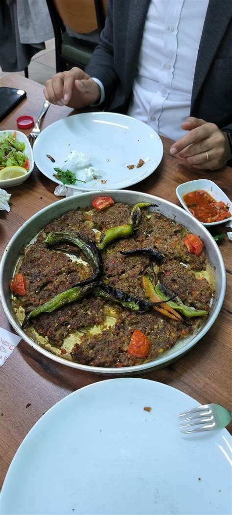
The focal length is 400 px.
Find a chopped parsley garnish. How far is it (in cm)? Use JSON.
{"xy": [66, 177], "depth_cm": 76.0}
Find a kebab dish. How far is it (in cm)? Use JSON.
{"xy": [111, 285], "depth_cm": 62.0}
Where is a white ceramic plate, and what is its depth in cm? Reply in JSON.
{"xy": [101, 148], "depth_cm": 83.0}
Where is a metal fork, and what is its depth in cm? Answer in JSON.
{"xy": [37, 123], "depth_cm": 88.8}
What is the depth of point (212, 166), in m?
0.766
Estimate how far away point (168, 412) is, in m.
0.490
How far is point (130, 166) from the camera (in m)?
0.785
